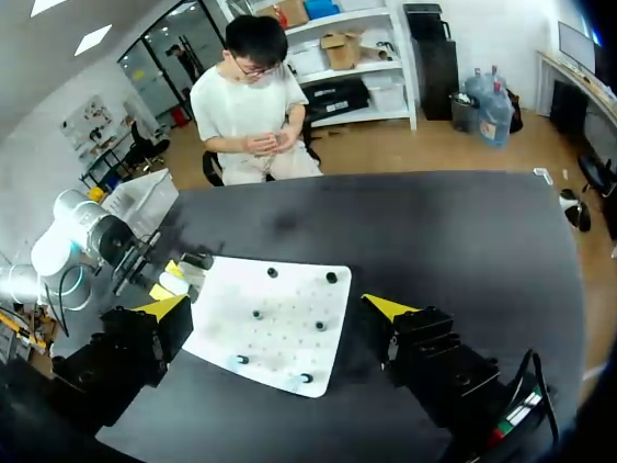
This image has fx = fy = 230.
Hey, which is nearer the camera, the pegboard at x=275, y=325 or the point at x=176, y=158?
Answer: The pegboard at x=275, y=325
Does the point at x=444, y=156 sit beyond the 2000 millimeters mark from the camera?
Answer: No
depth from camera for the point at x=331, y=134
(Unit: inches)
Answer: Around 75.1 inches
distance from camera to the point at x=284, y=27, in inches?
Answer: Around 44.8 inches
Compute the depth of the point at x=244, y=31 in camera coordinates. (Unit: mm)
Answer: Around 491 millimeters
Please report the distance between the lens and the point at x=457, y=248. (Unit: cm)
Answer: Around 25.3 centimeters
